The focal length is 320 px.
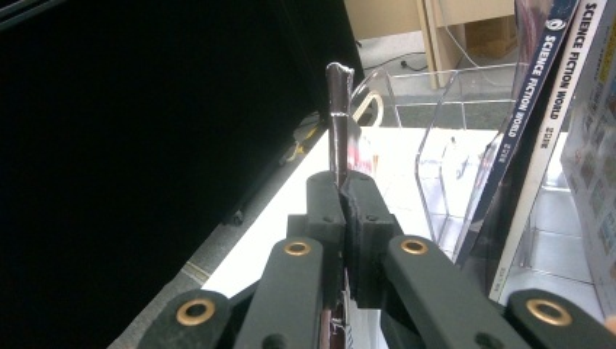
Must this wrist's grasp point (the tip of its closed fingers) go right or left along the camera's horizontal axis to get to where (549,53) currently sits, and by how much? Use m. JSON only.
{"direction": "right", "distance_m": 0.077}

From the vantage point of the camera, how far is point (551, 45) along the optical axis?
0.11 m

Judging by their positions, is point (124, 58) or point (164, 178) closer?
point (124, 58)

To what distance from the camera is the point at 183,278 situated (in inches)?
53.61

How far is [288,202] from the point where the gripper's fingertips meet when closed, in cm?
36.9

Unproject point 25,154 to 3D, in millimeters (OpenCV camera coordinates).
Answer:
(-775, -56, 862)

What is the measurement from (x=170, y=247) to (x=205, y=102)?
59.5 centimetres

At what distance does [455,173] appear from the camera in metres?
0.39

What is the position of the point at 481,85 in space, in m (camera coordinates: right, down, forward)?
(0.183, -0.095, 0.331)

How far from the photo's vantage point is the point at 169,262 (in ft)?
4.15

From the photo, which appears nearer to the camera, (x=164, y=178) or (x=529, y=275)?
(x=529, y=275)

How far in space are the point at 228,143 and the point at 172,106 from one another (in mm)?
295

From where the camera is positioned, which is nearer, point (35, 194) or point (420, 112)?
point (35, 194)

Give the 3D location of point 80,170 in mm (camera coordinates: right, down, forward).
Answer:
(-700, -13, 968)

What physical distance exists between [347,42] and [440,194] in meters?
1.19

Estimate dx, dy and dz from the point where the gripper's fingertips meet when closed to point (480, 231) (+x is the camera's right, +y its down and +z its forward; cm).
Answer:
(10.2, 3.0, 9.1)

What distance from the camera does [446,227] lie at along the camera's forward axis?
339mm

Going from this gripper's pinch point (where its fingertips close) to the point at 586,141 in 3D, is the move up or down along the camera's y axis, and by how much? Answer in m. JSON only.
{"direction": "up", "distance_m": 0.036}

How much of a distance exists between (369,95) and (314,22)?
1157 mm

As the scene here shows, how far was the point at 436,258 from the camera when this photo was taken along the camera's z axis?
2.60 inches

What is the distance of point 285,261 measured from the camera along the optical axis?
0.07 m

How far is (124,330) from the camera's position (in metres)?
1.17

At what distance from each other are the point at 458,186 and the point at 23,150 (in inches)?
42.29

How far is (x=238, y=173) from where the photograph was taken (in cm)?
146.4

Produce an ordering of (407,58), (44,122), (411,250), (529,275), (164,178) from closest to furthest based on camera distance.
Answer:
(411,250)
(529,275)
(44,122)
(164,178)
(407,58)

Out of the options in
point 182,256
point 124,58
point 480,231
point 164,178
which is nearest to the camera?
point 480,231

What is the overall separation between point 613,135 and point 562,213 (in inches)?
4.20
